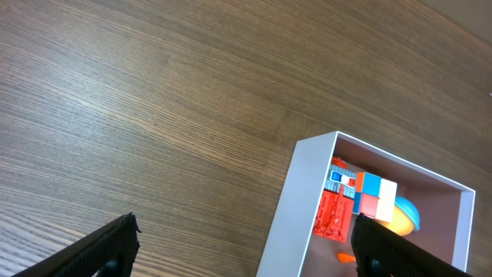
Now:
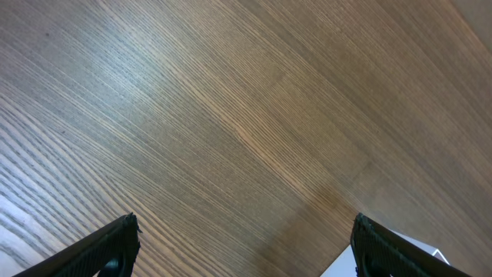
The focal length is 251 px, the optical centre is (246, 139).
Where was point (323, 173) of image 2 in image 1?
[241, 136]
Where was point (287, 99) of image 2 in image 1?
[180, 79]
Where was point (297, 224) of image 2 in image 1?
[232, 193]
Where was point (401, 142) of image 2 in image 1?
[312, 82]
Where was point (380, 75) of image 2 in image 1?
[268, 27]
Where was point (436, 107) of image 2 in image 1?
[336, 38]
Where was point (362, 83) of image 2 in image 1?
[252, 40]
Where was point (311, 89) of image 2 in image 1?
[202, 62]
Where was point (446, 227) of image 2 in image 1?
[386, 146]
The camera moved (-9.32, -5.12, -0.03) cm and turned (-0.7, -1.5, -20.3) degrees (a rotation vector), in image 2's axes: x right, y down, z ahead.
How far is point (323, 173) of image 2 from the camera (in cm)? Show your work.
In image 1: (241, 136)
Lens distortion: small
Corrected for the turn = (241, 136) rotated by (0.7, 1.5, 20.3) degrees = (249, 133)
Parallax in x = 249 - 323 = -74 px
Pixels from centre = 249 - 246 = 3 px
Depth = (focal length * move right - pixels from centre * move ahead) / parallax = (251 * (-9.32) - 3 * (-0.03)) / (-74) = (-2339.32 - (-0.09)) / (-74) = -2339.23 / (-74) = 31.6 cm
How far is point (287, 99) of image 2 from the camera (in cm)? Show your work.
In image 1: (180, 79)
Lens distortion: small
Corrected for the turn = (180, 79) rotated by (0.7, 1.5, 20.3) degrees = (212, 58)
Parallax in x = 212 - 287 = -75 px
Pixels from centre = 212 - 246 = -34 px
Depth = (focal length * move right - pixels from centre * move ahead) / parallax = (251 * (-9.32) - (-34) * (-0.03)) / (-75) = (-2339.32 - 1.02) / (-75) = -2340.34 / (-75) = 31.2 cm
